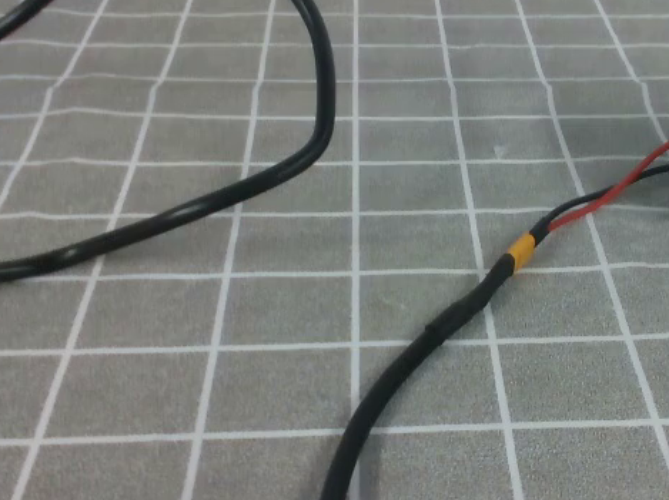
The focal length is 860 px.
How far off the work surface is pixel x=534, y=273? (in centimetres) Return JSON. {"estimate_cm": 0.0}
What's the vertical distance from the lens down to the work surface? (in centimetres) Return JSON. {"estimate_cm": 21.3}
